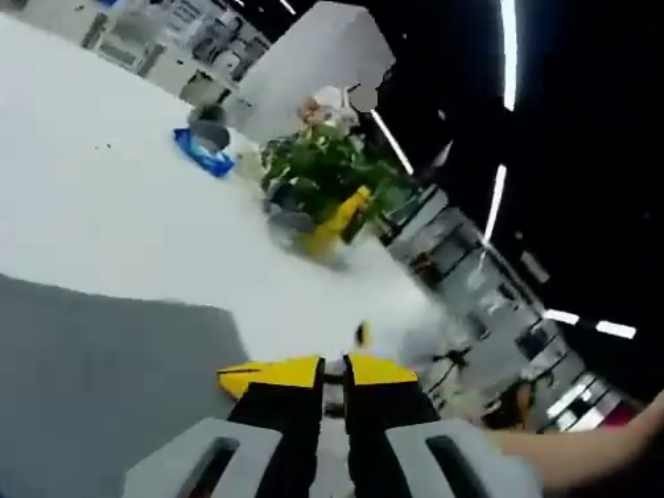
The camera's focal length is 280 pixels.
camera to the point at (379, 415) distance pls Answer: Somewhere near 6.8 cm.
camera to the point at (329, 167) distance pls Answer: Somewhere near 67.1 cm.
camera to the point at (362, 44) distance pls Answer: Somewhere near 284.5 cm.
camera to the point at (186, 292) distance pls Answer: Somewhere near 29.7 cm.
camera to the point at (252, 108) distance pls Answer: Somewhere near 288.0 cm.
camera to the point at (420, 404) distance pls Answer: Somewhere near 7.2 cm.
